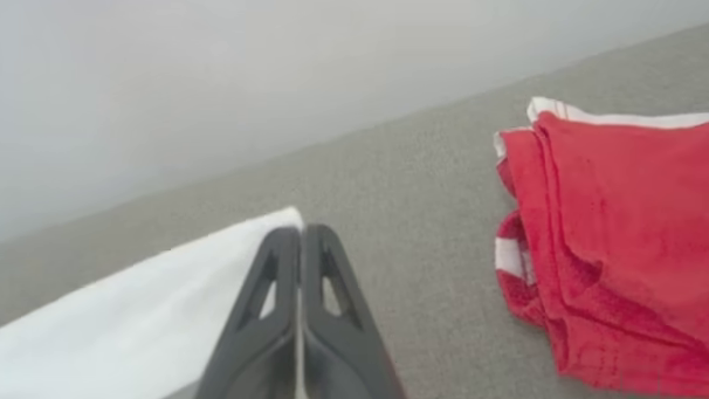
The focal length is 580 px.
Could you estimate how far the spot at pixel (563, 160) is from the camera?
About 27.0 cm
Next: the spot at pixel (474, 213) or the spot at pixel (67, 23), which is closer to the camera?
The spot at pixel (474, 213)
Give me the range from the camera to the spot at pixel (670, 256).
About 24.1 cm
